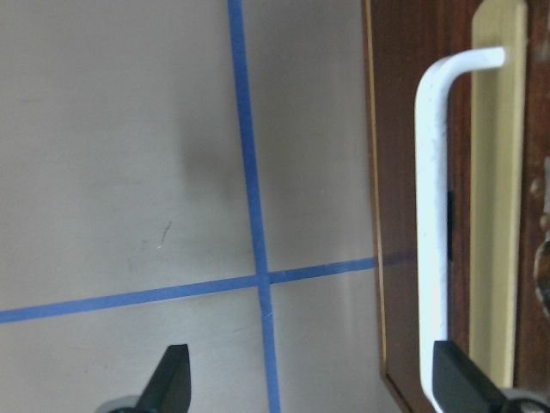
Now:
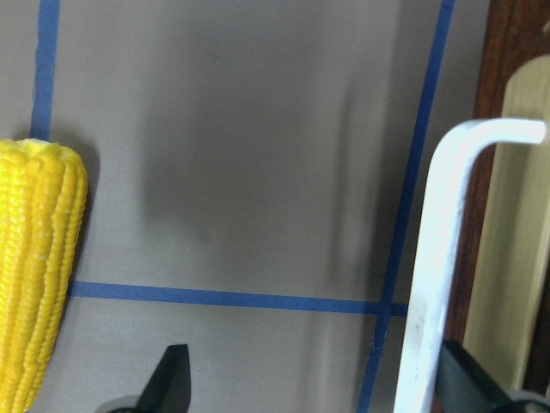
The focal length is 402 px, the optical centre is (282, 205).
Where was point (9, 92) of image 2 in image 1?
out of view
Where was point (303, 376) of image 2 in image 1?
[201, 352]
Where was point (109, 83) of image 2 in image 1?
out of view
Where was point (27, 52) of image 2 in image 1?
out of view
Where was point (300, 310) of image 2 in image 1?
[178, 295]
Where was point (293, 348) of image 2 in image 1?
[182, 330]
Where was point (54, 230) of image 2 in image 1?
out of view
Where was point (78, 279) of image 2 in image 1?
out of view
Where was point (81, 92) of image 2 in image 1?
out of view
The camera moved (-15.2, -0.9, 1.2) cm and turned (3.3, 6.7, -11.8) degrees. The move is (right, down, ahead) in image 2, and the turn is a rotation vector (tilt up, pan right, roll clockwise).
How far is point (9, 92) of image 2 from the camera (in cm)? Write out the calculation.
Same point in image 1: out of view, so can't triangulate
Estimated depth: about 22.6 cm
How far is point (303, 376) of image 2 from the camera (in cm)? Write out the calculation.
Same point in image 1: (201, 352)
Lens distortion: small
With the camera's turn undone = (201, 352) rotated by (-3.3, -6.7, 11.8) degrees = (116, 359)
Parallax in x = 116 - 303 = -187 px
Pixels from centre = 116 - 282 = -166 px
Depth = (focal length * move right - pixels from centre * move ahead) / parallax = (402 * (-15.2) - (-166) * 1.2) / (-187) = (-6110.4 - (-199.2)) / (-187) = -5911.2 / (-187) = 31.6 cm
